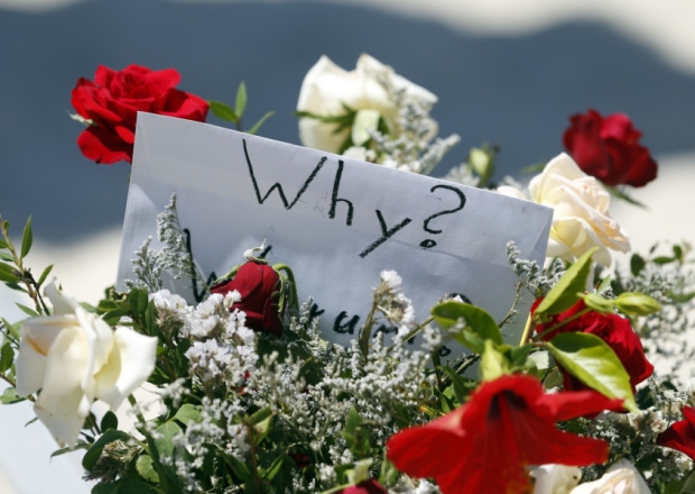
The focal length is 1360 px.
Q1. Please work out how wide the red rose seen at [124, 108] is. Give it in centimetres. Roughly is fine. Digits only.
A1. 8

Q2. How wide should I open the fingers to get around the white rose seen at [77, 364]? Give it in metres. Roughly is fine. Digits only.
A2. 0.07

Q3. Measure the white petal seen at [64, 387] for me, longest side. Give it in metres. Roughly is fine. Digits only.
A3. 0.05

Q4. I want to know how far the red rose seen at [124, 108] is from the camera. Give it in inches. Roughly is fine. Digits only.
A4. 31

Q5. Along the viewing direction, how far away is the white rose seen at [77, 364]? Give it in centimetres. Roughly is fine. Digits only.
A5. 61

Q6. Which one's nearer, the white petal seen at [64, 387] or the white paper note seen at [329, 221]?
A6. white petal

